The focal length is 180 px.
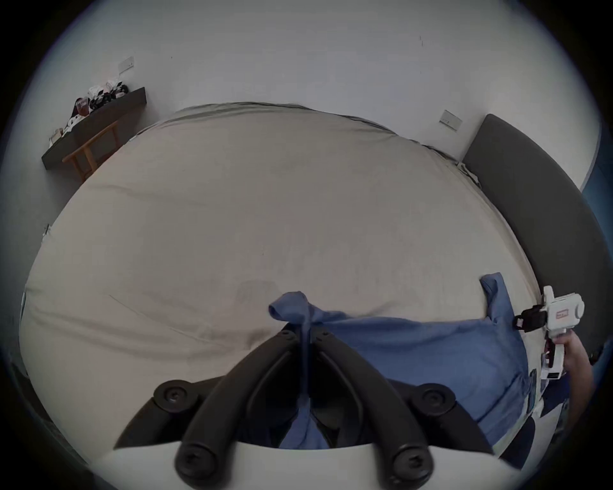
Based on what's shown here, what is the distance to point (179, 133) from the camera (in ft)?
1.60

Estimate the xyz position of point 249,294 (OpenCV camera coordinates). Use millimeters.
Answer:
(-72, 61, 216)

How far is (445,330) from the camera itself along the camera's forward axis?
8.09 inches

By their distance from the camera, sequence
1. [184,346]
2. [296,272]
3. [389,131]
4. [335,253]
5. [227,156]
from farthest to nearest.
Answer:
[389,131], [227,156], [335,253], [296,272], [184,346]

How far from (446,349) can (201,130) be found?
2.940 ft

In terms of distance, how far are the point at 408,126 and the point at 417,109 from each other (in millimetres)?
136

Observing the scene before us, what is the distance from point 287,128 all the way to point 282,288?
1.974ft

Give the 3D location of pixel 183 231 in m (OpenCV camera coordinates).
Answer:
(-0.202, -0.023, 0.252)

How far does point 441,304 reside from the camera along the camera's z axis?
0.25 metres

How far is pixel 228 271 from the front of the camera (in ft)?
0.75

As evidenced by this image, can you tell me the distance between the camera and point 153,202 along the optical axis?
27.8 cm

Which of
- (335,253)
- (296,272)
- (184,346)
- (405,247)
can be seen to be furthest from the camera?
(405,247)

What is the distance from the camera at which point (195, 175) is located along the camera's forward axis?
34.1 cm

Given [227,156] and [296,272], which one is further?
[227,156]

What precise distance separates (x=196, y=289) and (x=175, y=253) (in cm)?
7.4

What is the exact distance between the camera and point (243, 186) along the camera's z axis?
1.110ft

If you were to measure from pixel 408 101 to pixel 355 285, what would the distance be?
113.0 cm

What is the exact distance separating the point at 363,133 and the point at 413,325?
795mm

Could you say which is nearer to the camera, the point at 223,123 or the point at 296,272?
the point at 296,272

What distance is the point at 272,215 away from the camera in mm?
303

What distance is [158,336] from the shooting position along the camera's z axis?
6.11 inches

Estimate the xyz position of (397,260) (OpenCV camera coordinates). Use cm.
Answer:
(15.7, 2.5, 29.0)

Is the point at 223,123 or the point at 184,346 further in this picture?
the point at 223,123
